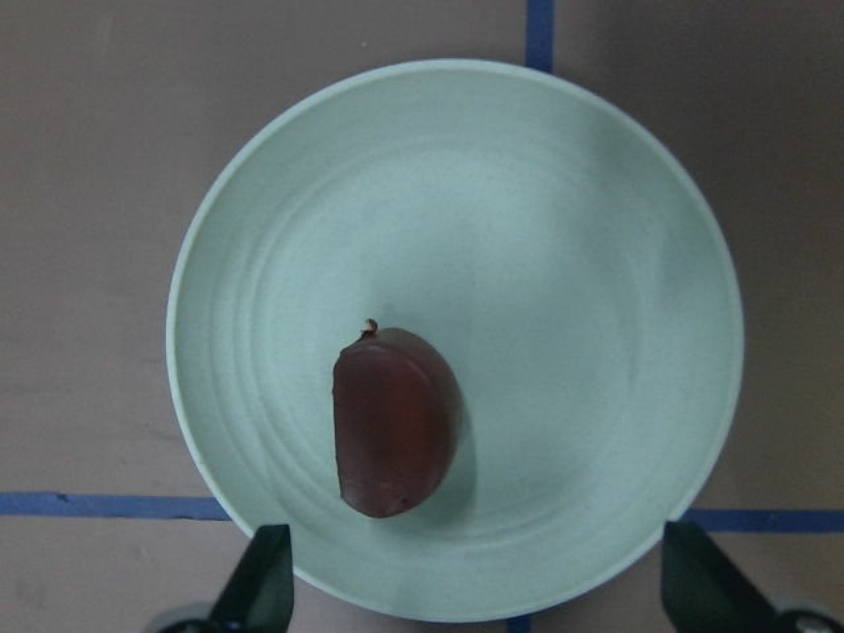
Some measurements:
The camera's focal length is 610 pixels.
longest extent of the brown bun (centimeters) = 6.3
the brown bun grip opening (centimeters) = 4.2
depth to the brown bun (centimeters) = 19.7
